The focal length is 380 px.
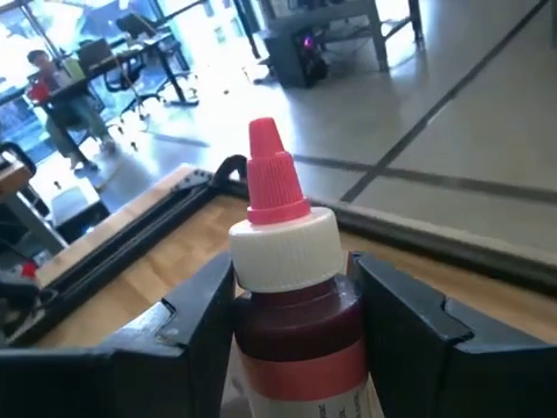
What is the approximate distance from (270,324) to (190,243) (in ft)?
1.41

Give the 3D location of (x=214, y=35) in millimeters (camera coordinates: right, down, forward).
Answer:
(-716, -1926, 4158)

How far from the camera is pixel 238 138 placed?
2983 mm

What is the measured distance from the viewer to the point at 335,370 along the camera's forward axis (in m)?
0.09

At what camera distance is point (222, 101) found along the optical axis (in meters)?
3.91

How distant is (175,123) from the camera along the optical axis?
3.88 meters

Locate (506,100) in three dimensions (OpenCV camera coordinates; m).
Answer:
(1.257, -0.599, 2.115)

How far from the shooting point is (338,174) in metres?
2.12

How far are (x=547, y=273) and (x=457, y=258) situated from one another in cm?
6.2

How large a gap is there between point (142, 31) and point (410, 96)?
2.81 meters

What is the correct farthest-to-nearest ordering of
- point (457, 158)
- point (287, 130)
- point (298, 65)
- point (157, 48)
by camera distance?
1. point (157, 48)
2. point (298, 65)
3. point (287, 130)
4. point (457, 158)

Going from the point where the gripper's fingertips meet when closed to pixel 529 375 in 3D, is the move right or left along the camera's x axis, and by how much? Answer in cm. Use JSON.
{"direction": "right", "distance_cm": 2.5}

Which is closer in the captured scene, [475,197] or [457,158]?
[475,197]

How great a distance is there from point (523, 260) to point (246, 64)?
421.1 centimetres

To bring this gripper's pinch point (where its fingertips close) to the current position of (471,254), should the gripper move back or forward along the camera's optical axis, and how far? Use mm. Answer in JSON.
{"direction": "forward", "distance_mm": 208}

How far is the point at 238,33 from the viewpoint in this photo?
4.26m

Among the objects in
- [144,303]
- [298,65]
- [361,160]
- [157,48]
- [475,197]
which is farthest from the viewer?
[157,48]

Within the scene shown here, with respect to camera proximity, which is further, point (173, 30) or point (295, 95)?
point (173, 30)

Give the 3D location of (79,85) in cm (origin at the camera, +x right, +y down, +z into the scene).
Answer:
(-184.5, -114.7, 341.7)

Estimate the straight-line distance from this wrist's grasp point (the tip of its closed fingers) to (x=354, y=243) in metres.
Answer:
0.29

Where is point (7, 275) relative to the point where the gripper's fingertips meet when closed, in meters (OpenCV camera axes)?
(-0.248, 0.041, 0.215)

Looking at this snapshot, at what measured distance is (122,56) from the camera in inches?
143.95

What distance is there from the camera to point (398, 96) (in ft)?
8.68

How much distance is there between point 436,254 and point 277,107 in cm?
310.8

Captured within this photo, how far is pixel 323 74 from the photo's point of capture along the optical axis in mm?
3386

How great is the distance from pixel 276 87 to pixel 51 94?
6.806ft
